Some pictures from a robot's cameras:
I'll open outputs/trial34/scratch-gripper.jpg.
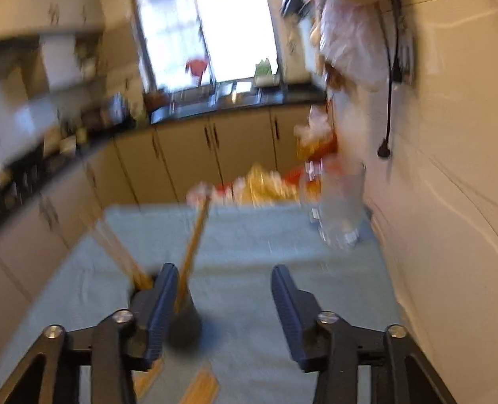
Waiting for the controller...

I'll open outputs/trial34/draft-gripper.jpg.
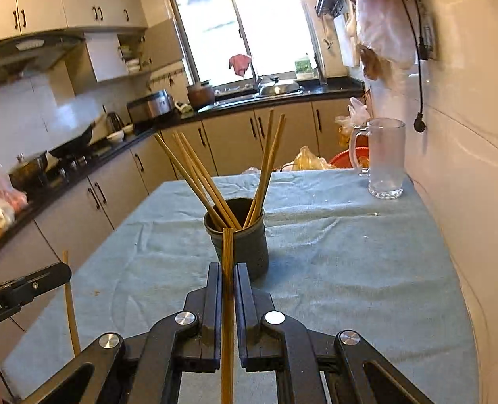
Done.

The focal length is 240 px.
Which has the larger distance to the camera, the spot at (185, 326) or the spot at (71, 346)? spot at (71, 346)
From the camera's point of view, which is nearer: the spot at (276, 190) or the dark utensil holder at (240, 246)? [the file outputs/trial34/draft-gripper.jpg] dark utensil holder at (240, 246)
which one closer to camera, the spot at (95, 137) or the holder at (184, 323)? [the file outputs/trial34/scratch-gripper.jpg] holder at (184, 323)
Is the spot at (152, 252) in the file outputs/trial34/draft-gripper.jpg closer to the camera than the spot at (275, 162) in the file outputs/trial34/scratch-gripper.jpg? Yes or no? yes
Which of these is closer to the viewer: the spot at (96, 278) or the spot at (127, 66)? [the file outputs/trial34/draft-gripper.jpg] spot at (96, 278)
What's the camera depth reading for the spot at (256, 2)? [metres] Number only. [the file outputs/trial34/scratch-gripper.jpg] 1.44
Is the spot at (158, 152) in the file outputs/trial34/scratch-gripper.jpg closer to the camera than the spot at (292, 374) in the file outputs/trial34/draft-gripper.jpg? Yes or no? no
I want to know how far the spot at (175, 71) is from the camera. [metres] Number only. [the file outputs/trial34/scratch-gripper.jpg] 1.82
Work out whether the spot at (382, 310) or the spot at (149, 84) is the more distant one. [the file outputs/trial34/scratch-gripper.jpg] spot at (149, 84)
